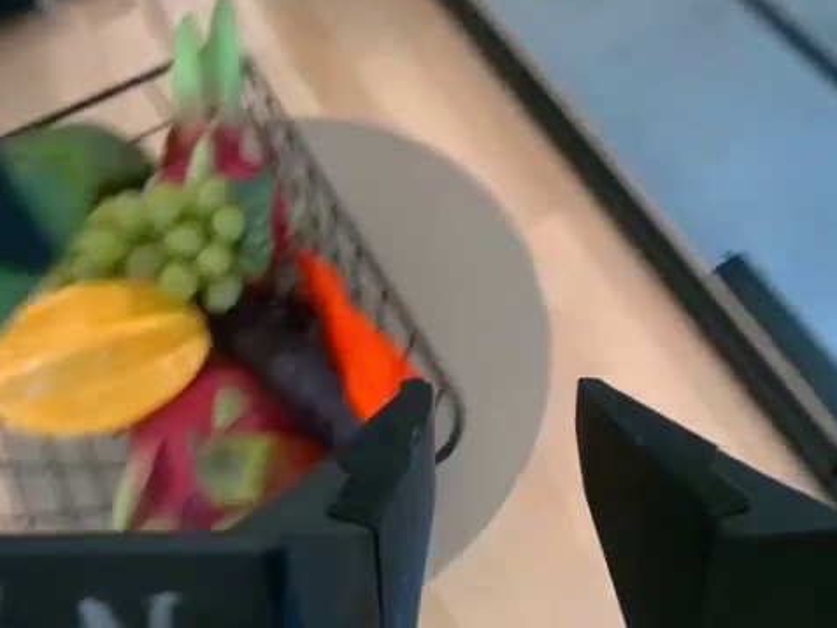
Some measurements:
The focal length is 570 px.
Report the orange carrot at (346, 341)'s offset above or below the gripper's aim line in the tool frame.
6.6 cm down
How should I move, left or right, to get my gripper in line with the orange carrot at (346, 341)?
left
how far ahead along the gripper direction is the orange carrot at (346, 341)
18.1 cm
